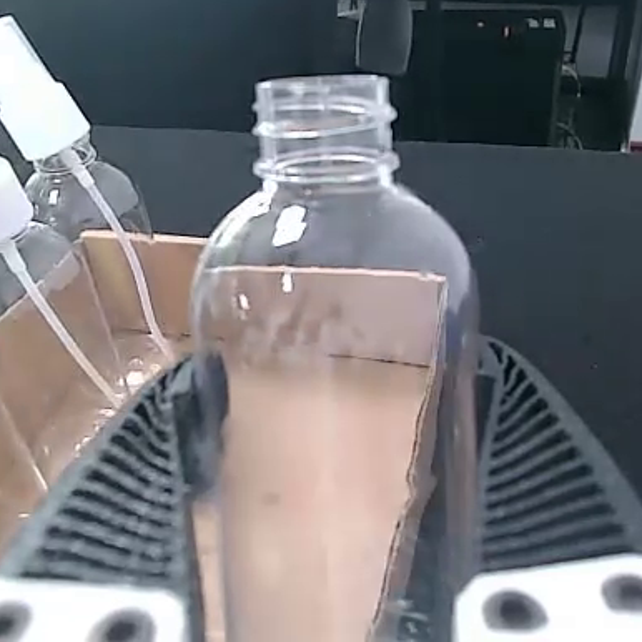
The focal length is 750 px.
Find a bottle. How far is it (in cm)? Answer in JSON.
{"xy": [330, 210], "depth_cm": 11.0}
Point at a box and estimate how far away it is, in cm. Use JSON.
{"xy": [355, 408], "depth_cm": 11.0}
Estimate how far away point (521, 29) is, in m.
1.562
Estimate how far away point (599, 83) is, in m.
1.735
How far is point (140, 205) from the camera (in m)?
0.266
